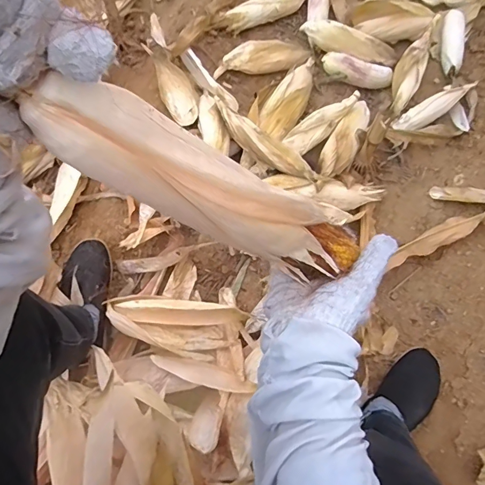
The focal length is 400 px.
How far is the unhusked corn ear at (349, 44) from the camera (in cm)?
98.0
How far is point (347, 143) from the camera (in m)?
0.874
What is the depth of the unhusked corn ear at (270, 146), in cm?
87.9
